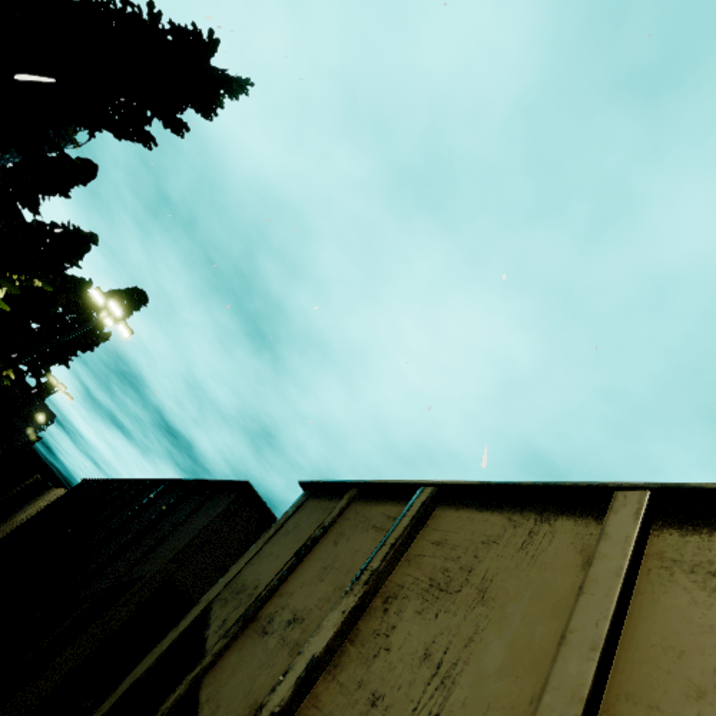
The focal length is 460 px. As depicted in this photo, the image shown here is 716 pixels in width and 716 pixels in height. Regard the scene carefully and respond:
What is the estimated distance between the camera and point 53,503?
12612mm

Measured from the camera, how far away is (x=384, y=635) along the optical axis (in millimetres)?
2007

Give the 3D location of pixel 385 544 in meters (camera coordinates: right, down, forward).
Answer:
(0.15, 1.02, 2.45)

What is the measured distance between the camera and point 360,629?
6.96 feet

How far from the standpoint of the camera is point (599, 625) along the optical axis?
4.68 ft

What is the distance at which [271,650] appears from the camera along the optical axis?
234 cm

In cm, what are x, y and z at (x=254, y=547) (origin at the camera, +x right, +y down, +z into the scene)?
(-79, 146, 348)

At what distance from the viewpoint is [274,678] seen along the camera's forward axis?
85.0 inches

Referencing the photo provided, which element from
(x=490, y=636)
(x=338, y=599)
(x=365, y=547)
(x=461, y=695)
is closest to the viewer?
(x=461, y=695)

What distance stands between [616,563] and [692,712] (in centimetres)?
47

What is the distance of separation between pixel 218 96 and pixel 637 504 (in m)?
16.8

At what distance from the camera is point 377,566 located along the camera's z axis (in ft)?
7.64

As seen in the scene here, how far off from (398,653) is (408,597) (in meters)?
0.28

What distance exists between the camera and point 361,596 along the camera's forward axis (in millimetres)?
2210

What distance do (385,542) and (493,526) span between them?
0.60 metres

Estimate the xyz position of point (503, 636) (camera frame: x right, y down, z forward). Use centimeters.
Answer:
(55, 105, 167)

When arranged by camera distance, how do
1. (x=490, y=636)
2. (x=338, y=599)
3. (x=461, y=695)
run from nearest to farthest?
(x=461, y=695) → (x=490, y=636) → (x=338, y=599)

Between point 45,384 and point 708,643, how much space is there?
75.6 metres

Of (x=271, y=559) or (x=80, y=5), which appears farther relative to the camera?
(x=80, y=5)

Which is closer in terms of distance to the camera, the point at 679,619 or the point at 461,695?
the point at 679,619

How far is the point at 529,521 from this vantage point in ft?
6.94

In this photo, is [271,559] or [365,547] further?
[271,559]

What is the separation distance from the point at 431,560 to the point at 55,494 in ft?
68.0
